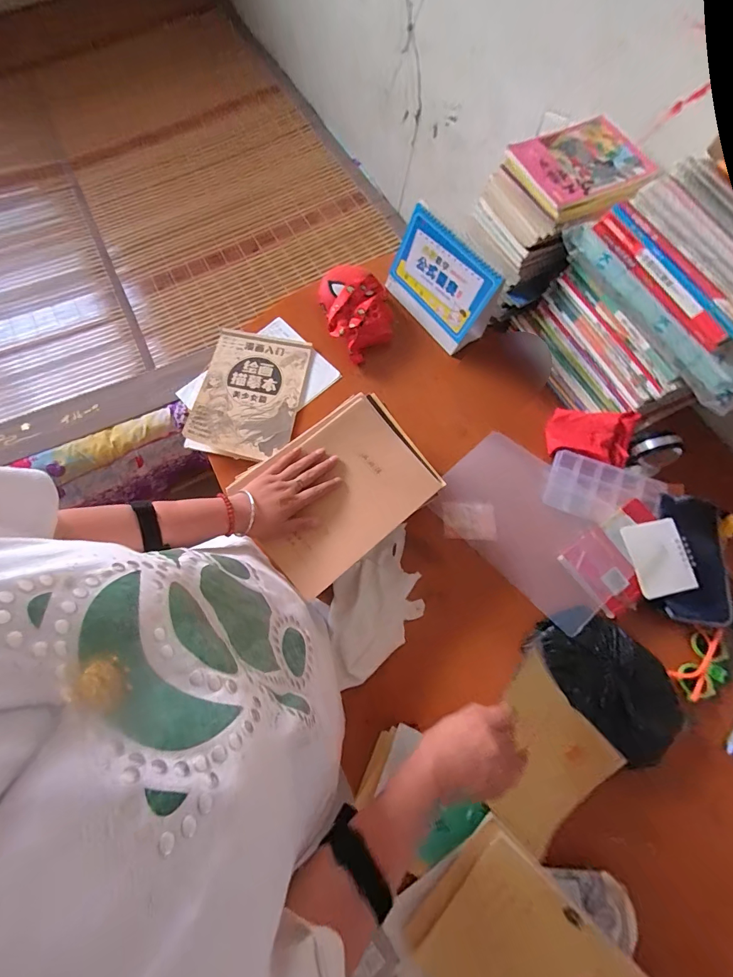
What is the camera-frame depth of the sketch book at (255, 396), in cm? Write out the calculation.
Opposite edges: (263, 336), (231, 458)
Real size parallel to the image plane ≈ 22.8 cm
Size in pixels = √((263 - 231)² + (458 - 336)²) = 126 px
Focal length ≈ 410 px
Distance = focal length × real size / size in pixels = 410 × 22.8 / 126 = 74.2 cm
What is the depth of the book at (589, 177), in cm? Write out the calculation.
Opposite edges: (502, 163), (657, 173)
Real size parallel to the image plane ≈ 23.5 cm
Size in pixels = √((657 - 502)² + (173 - 163)²) = 155 px
Distance = focal length × real size / size in pixels = 410 × 23.5 / 155 = 62.2 cm
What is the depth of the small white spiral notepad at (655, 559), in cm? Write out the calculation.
Opposite edges: (646, 522), (672, 595)
Real size parallel to the image plane ≈ 11.2 cm
Size in pixels = √((672 - 646)² + (595 - 522)²) = 77 px
Distance = focal length × real size / size in pixels = 410 × 11.2 / 77 = 59.6 cm
